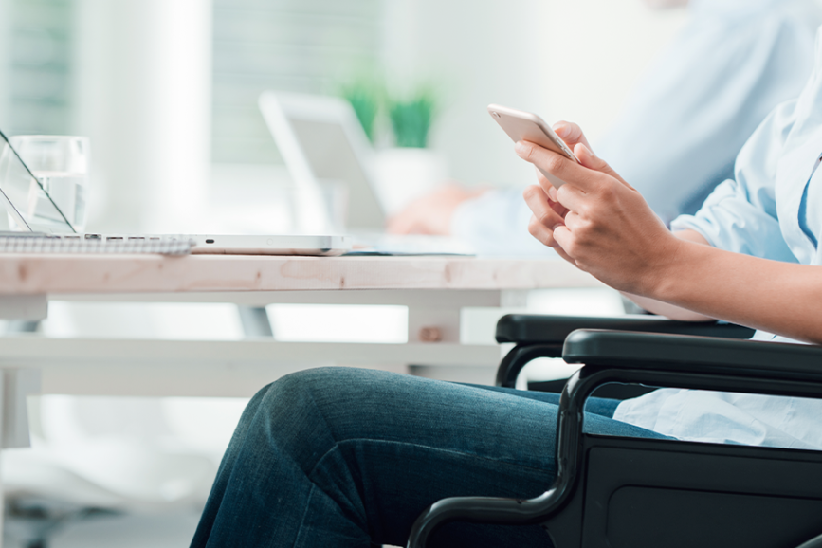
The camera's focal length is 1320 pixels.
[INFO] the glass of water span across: 0.3 feet
